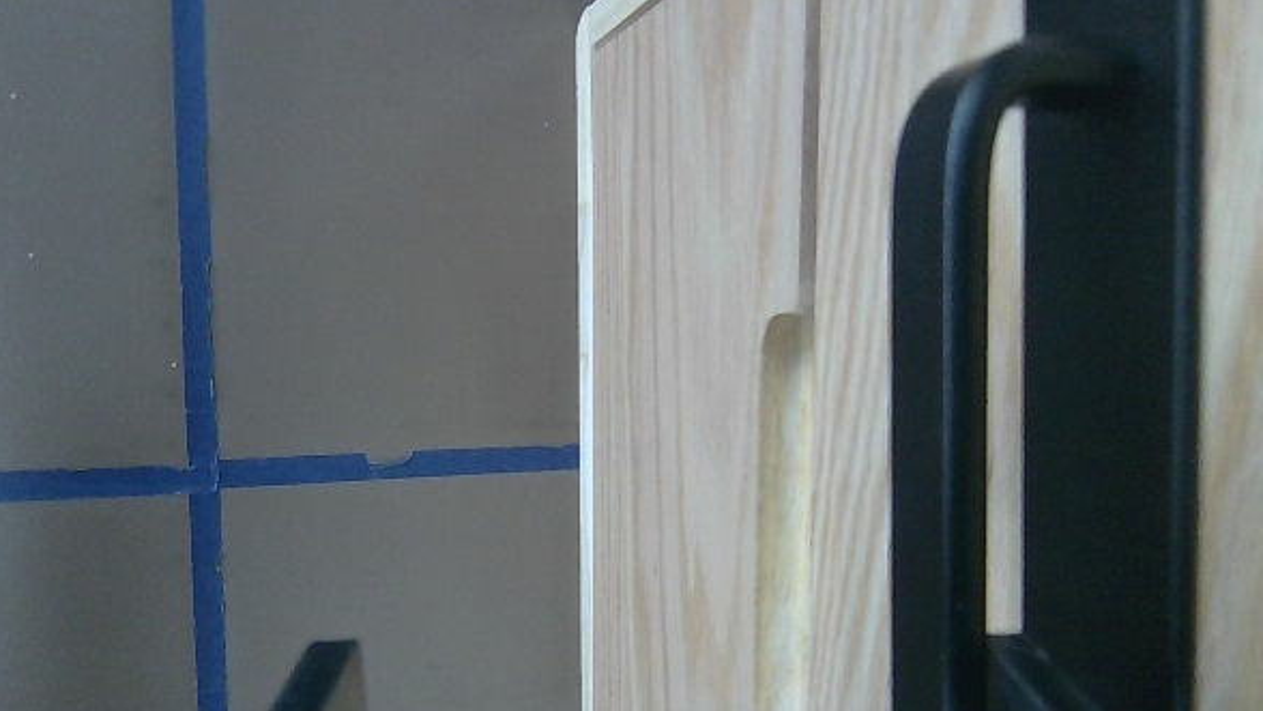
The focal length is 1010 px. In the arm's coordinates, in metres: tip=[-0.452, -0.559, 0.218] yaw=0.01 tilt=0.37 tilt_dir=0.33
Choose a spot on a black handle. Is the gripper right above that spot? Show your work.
Black handle: at (939, 445)
Spot straight below the gripper: (432, 478)
Gap right in the image ~ 0.028 m
Gap up in the image ~ 0.037 m
Image right, in the arm's axes = (cos(yaw), sin(yaw)) = (cos(0.01), sin(0.01)) = (1.000, 0.010)
Image up, in the arm's axes = (-sin(yaw), cos(yaw)) = (-0.010, 1.000)
Move = gap right * image right + gap up * image up = 0.028 * (1.000, 0.010) + 0.037 * (-0.010, 1.000) = (0.028, 0.037) m
New position = tip + move = (-0.452, -0.559) + (0.028, 0.037) = (-0.424, -0.522) m
Length of the move = sqrt(0.028**2 + 0.037**2) = 0.046 m
Lined up (within 0.02 m)? 0.046 >= 0.02, so no
